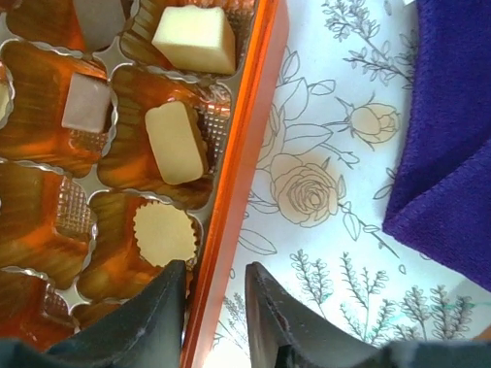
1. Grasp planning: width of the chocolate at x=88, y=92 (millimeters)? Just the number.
16
